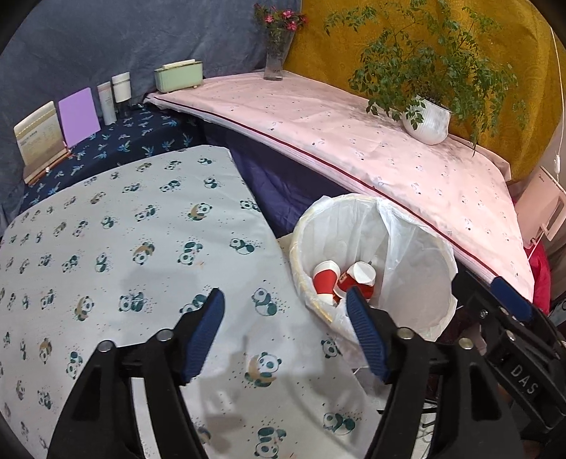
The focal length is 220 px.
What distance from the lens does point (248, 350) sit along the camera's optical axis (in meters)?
0.189

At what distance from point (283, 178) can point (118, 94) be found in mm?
801

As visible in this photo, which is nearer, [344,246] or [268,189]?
[344,246]

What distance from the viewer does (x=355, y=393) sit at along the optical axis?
6.51 inches

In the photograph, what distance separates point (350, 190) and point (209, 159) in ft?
0.909

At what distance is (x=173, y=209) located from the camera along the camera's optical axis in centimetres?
30.8

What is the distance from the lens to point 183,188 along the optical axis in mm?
341

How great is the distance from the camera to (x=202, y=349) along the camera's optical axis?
0.078m

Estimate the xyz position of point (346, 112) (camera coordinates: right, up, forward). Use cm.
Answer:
(20.2, 37.4, 62.3)

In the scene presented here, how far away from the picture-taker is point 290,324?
21.1 cm

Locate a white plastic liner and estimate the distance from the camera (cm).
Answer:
(422, 249), 32.3 cm

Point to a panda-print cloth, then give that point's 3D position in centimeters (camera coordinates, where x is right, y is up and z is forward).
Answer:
(119, 249), at (-22.5, -2.7, 24.8)

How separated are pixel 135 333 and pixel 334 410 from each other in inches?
8.44

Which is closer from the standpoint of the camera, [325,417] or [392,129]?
[325,417]

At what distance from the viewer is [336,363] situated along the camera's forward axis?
18.6cm

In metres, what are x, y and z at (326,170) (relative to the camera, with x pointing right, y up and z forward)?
(0.079, 0.107, 0.393)

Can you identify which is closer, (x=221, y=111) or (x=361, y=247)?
(x=361, y=247)

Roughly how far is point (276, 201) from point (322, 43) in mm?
813

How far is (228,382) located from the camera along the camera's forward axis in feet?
0.544
